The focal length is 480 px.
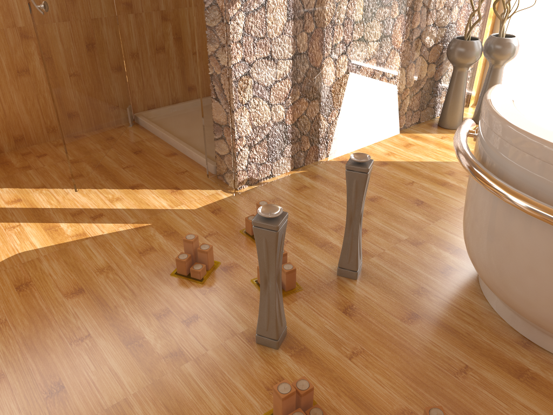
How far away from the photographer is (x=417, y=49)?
2.75 metres

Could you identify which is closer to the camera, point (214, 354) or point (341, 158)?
point (214, 354)

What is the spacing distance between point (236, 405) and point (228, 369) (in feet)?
0.41

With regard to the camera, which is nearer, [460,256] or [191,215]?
[460,256]

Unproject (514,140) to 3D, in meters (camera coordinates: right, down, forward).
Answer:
(0.60, -0.17, 1.21)

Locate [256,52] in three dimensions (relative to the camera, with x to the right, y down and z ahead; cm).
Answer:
(-9, -66, 206)

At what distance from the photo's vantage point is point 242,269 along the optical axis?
6.00 feet

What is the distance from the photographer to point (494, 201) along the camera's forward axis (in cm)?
134

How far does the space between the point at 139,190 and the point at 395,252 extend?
1.26 meters

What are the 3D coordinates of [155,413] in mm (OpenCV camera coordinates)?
(-328, 556, 1296)

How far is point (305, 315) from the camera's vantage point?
63.6 inches

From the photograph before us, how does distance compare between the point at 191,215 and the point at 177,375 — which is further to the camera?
the point at 191,215

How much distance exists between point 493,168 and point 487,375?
603 mm

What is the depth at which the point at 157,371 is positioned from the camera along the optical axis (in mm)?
1416

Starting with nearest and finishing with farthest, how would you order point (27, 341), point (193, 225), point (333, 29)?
point (27, 341)
point (193, 225)
point (333, 29)

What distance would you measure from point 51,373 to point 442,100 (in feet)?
8.93

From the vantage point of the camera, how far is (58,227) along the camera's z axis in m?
2.08

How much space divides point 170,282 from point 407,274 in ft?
2.90

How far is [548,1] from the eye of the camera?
2.90 metres

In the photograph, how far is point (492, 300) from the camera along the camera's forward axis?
1.64 metres

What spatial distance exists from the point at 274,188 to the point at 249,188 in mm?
123

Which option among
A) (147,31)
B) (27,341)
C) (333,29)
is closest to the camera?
(27,341)

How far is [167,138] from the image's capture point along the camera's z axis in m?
2.84
